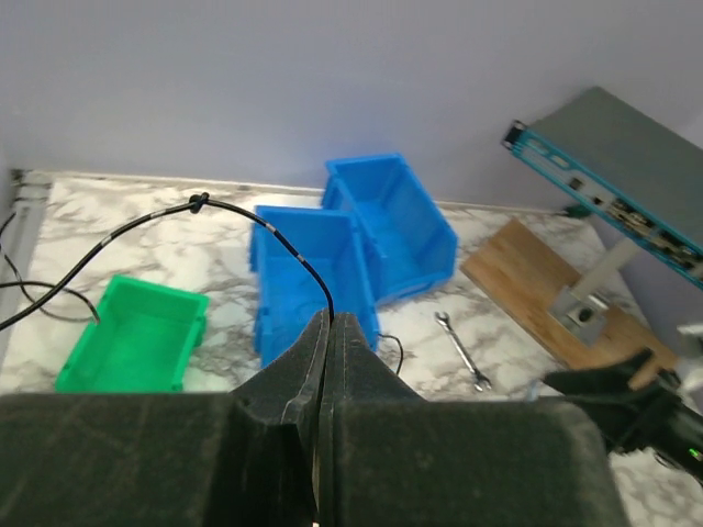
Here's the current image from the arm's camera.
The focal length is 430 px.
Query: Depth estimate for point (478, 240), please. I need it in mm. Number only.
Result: 873
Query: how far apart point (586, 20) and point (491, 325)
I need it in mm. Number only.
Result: 501
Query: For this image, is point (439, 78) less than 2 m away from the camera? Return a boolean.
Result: true
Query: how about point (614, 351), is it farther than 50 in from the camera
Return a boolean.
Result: false
